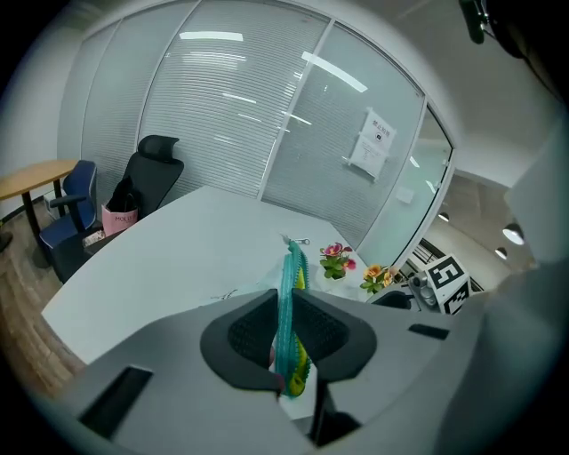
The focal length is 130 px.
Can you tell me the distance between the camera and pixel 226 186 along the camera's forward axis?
2.931ft

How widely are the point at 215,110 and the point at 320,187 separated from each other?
912 millimetres

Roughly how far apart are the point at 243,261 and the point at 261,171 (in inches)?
27.21

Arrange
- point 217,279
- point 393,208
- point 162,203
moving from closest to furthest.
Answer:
point 217,279 → point 162,203 → point 393,208

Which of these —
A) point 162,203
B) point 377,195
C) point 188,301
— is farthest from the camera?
point 377,195

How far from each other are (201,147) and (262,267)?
2.932 feet

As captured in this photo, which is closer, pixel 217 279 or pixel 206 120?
pixel 217 279

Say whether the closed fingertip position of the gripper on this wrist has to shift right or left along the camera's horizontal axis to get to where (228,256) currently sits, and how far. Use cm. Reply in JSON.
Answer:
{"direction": "left", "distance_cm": 17.3}

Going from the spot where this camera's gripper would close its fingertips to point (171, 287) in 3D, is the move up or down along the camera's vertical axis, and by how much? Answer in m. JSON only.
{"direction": "down", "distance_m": 0.083}

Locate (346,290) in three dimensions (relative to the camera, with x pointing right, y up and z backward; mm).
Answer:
(219, -227, -419)

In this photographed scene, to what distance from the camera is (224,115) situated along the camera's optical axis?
68.1 cm

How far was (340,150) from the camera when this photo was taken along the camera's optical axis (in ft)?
2.853

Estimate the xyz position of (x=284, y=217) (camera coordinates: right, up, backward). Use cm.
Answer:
(0.8, 5.0, -83.0)

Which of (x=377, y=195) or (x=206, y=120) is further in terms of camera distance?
(x=377, y=195)

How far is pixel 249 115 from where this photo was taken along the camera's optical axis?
70.8 centimetres

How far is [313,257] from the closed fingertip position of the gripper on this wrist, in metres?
0.454

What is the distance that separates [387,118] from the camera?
29.92 inches

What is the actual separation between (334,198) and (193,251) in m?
1.007

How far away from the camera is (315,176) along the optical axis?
0.940 m

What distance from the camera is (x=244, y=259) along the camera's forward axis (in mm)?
394

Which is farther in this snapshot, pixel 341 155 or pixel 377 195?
pixel 377 195

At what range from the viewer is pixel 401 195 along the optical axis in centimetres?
140.4

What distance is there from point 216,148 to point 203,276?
841mm

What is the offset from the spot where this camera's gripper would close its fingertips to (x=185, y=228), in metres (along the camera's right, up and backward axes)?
(-0.348, 0.041, -0.294)

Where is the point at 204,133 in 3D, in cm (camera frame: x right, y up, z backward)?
(-52.9, 61.0, -71.3)

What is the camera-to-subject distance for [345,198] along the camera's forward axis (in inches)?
41.11

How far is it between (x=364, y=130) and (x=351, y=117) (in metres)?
0.139
